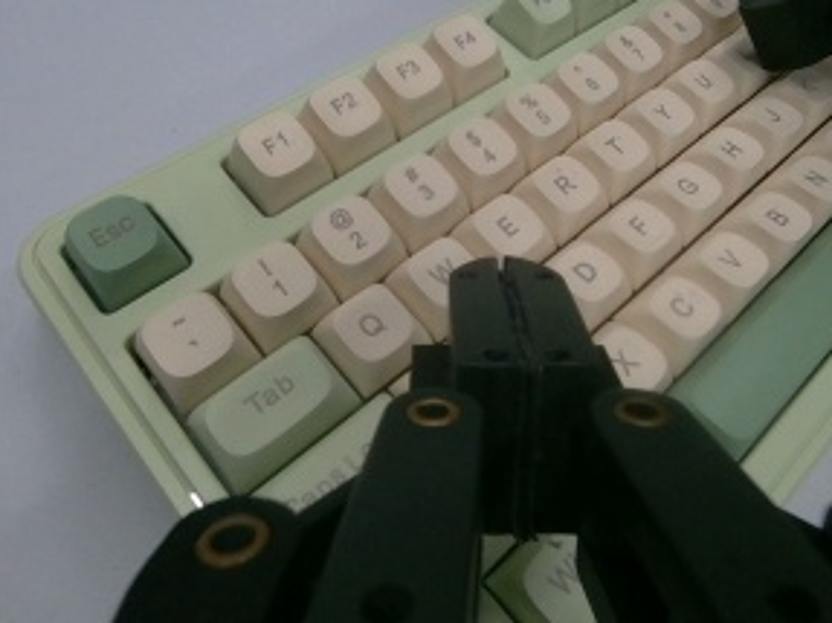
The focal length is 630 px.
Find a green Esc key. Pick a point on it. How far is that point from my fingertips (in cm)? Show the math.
Where the fingertips would meet: pixel (489, 317), depth ~ 11.4 cm
Green Esc key: pixel (120, 247), depth ~ 12.2 cm
Ahead = object depth - fingertip depth = 12.2 - 11.4 = 0.8 cm
Right of the fingertips ~ -7.1 cm
Down from the fingertips ~ -1.3 cm
Distance = sqrt(ahead**2 + right**2 + down**2) = sqrt(0.8**2 + (-7.1)**2 + (-1.3)**2) = 7.3 cm
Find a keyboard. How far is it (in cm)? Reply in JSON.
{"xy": [758, 210], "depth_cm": 14.9}
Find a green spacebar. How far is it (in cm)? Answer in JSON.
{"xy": [749, 375], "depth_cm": 12.7}
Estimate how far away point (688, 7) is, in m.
0.184
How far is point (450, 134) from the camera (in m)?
0.146
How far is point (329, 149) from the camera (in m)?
0.145
